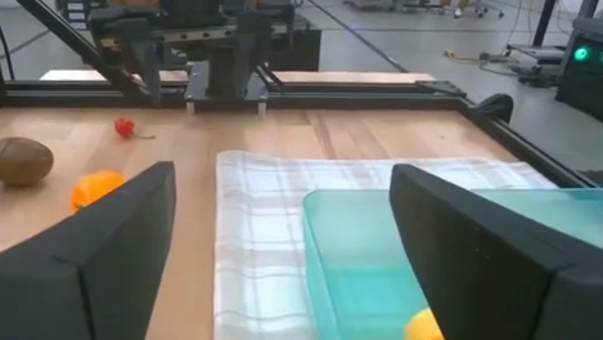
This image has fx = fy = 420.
* **the orange at pixel (97, 183) left-right offset relative to the gripper:** left 5.4in
* **forward gripper travel left to the orange at pixel (97, 183):** 8.7in
